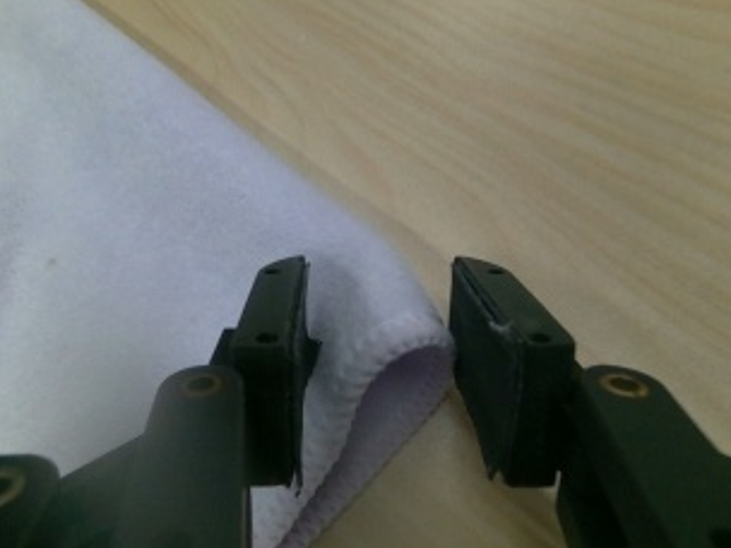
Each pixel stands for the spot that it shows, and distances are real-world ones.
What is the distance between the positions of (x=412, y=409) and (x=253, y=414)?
0.036 meters

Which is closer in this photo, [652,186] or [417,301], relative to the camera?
[417,301]

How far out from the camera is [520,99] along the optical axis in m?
0.149

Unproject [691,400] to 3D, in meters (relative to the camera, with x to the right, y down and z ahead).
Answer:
(0.068, 0.027, 0.114)

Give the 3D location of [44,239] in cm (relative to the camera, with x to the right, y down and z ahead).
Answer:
(-9.9, -1.1, 15.5)

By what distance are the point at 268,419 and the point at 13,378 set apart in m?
0.096

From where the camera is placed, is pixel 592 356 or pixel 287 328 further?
pixel 592 356

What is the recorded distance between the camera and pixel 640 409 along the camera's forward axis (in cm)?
6.5

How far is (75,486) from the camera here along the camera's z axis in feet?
0.191

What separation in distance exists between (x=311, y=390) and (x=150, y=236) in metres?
0.079

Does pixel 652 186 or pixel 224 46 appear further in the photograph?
pixel 224 46

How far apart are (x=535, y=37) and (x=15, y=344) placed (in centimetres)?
17.1

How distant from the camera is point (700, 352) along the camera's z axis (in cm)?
11.7

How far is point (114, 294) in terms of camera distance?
0.139 m

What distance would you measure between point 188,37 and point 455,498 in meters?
0.177

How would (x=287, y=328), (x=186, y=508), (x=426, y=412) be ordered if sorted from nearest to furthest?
1. (x=186, y=508)
2. (x=287, y=328)
3. (x=426, y=412)

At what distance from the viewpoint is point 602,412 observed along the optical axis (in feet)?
0.212

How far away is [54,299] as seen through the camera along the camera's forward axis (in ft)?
0.464

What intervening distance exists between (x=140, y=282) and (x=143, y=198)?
0.101 feet

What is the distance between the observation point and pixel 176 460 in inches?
2.18

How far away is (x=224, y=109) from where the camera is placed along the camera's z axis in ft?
0.565

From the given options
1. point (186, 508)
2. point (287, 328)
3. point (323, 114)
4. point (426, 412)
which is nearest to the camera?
point (186, 508)

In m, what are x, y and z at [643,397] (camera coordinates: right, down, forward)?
(0.034, 0.015, 0.067)
